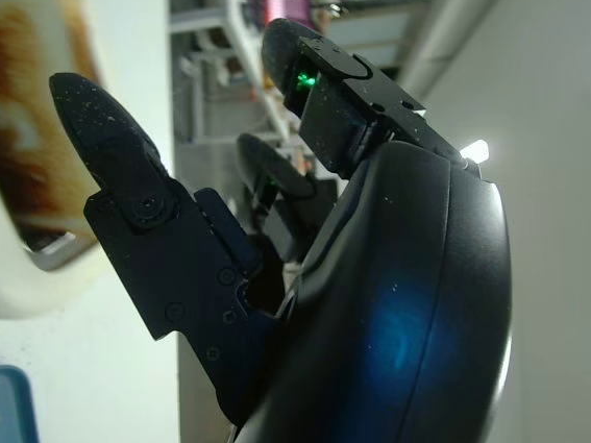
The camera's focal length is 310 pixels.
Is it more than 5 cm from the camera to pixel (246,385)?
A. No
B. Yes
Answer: B. Yes
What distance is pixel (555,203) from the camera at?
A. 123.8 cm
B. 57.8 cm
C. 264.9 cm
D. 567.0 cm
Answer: C. 264.9 cm
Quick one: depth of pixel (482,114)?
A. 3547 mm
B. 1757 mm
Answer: A. 3547 mm
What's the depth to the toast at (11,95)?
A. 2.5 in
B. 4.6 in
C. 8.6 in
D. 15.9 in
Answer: B. 4.6 in
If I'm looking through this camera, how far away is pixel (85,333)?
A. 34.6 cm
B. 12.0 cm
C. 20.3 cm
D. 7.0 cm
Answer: A. 34.6 cm
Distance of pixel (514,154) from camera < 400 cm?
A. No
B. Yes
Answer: B. Yes
